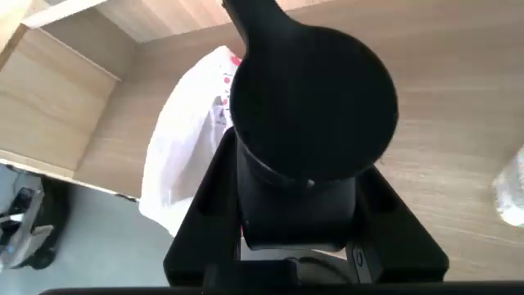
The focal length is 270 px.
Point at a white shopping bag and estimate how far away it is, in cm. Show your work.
Pixel: (193, 123)
Opposite edges: (146, 216), (230, 51)
Size in the image = sqrt((230 - 146)^2 + (216 - 51)^2) = 185 px
Actual size: about 34.8 cm
Depth = focal length * actual size / size in the image = 270 * 34.8 / 185 = 50.8 cm
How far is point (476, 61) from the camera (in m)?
0.38
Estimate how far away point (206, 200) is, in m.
0.09
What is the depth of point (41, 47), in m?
0.67
